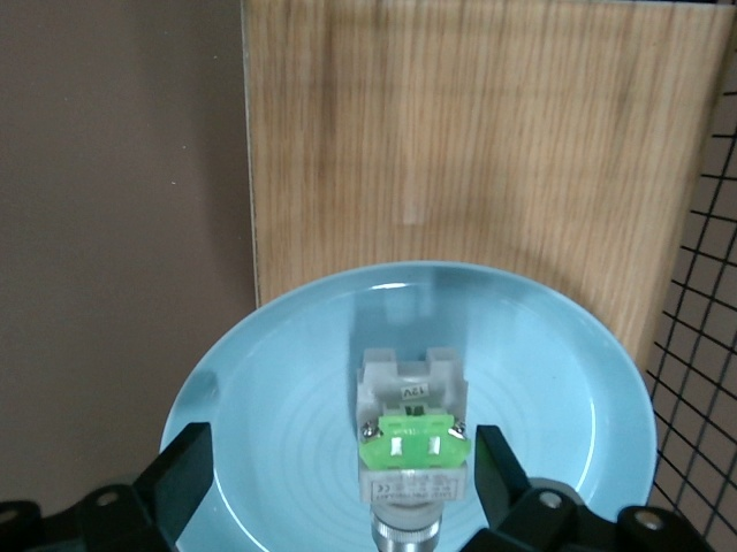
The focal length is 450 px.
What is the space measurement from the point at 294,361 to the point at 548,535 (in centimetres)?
9.9

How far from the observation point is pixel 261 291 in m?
0.16

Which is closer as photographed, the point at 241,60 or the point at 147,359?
the point at 241,60

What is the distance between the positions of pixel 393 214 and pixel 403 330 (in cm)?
4.2

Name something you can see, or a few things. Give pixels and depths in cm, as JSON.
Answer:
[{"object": "green connector", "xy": [413, 443], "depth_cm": 14.6}]

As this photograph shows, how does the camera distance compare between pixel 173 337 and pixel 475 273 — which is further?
pixel 173 337

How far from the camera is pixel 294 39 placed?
5.23 inches

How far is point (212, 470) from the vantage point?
0.497ft

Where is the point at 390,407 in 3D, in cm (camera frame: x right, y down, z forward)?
(0.6, 4.3, 15.0)

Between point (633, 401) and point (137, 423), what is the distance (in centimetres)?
34.8

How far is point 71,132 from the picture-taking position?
0.28 m

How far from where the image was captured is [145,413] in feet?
1.15

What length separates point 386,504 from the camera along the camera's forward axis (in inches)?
6.22

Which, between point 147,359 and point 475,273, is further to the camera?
point 147,359

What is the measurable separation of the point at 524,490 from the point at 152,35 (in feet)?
1.00

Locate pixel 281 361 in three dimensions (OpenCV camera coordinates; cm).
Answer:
(-3.3, 2.9, 16.2)

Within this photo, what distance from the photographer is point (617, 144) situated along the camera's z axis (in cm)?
15.0

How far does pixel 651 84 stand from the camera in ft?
0.47
